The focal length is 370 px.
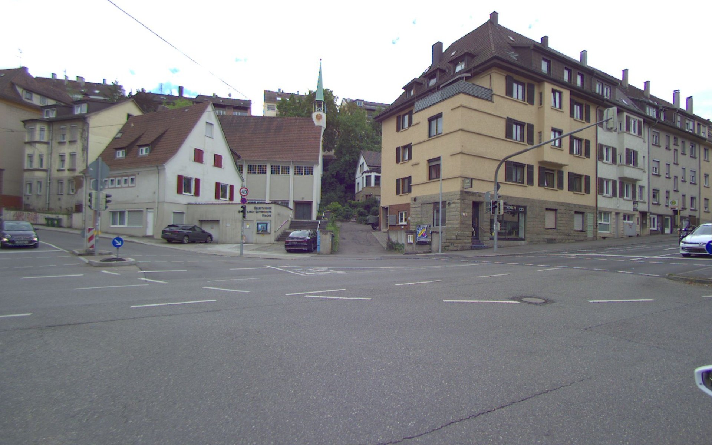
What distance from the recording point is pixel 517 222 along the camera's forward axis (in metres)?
27.9

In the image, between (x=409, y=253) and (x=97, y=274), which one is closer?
(x=97, y=274)

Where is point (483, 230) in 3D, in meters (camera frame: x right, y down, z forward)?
(8.60, 0.38, 25.26)

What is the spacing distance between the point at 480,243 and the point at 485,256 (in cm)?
764

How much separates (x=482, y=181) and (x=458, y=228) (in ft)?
12.7

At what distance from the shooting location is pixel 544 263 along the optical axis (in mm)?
13525

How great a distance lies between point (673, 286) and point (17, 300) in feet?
47.5

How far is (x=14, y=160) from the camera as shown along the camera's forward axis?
43854 mm

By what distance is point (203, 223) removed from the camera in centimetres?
3340

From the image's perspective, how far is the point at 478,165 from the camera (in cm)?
2505

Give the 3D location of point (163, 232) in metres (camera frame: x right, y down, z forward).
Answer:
(-15.19, 0.53, 28.39)

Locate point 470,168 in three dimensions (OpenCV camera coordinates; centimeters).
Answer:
(755, -365, 2469)

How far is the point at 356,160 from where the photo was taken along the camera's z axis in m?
60.8

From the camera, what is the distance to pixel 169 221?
28.9 meters

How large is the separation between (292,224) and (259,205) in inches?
174

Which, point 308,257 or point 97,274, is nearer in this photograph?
point 97,274

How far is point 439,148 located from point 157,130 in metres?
26.6

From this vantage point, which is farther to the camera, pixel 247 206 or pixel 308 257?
pixel 247 206

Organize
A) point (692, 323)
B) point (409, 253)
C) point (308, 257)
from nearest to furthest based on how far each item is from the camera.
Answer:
point (692, 323), point (308, 257), point (409, 253)

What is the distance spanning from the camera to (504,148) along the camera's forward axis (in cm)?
2644

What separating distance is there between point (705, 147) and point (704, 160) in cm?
158

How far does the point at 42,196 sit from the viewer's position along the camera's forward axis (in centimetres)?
4072

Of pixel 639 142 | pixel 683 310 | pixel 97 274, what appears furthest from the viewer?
pixel 639 142
